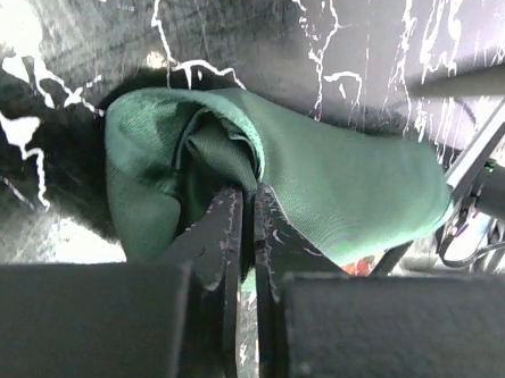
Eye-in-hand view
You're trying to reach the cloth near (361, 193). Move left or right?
right
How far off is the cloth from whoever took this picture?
roughly 20.0 centimeters
